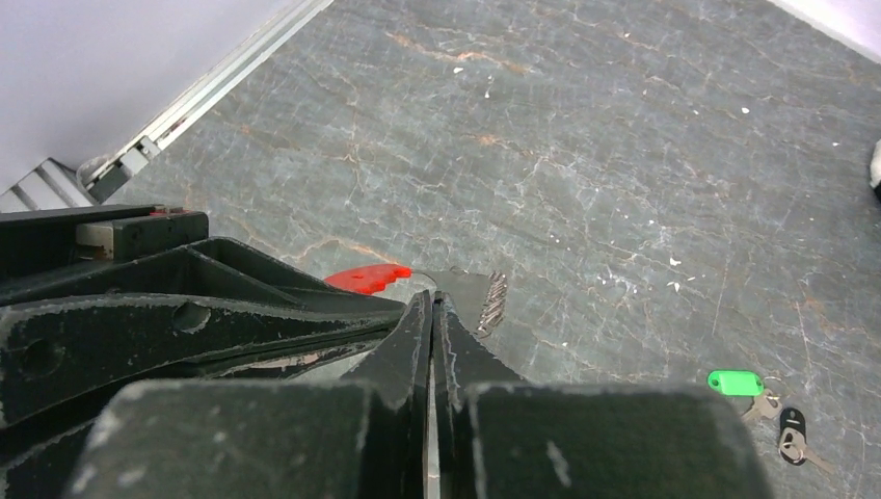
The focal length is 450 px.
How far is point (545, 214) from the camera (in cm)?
46.5
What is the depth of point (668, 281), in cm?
44.4
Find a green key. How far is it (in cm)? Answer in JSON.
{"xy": [736, 384], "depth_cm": 41.2}
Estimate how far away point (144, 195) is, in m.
0.479
